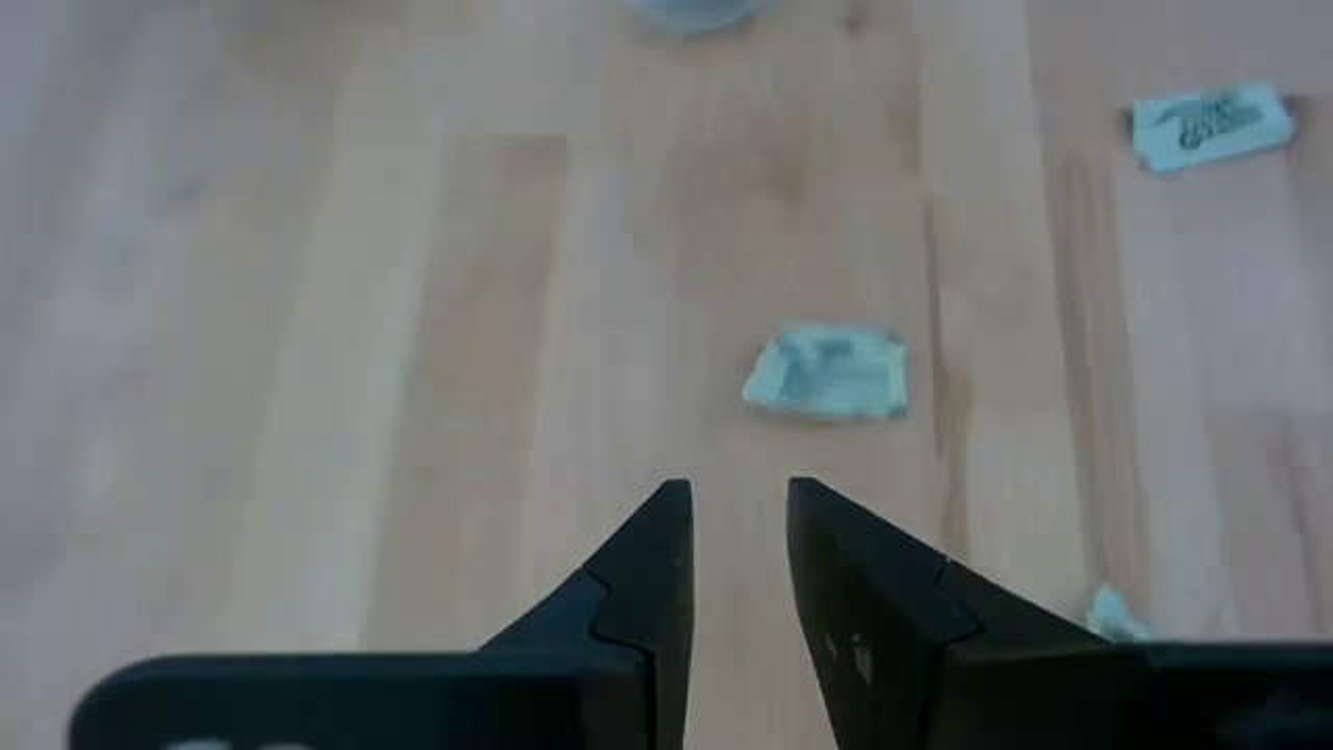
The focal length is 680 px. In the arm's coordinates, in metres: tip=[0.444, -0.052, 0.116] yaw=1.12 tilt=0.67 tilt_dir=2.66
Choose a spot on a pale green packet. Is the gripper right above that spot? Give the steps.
Pale green packet: at (1204, 126)
Going straight down, the gripper lands at: (696, 555)
Error right in the picture ≈ 0.204 m
Error up in the picture ≈ 0.164 m
Picture right, in the arm's axes = (cos(yaw), sin(yaw)) = (cos(1.12), sin(1.12)) = (0.436, 0.900)
Picture up, in the arm's axes = (-sin(yaw), cos(yaw)) = (-0.900, 0.436)
Move = error right · picture right + error up · picture up = 0.204 · (0.436, 0.900) + 0.164 · (-0.900, 0.436) = (-0.059, 0.255) m
Goal = tip + move = (0.444, -0.052) + (-0.059, 0.255) = (0.385, 0.203) m
Distance to move = √((-0.059)² + 0.255²) = 0.262 m
Lined up (within 0.02 m)? 0.262 ≥ 0.02, so no
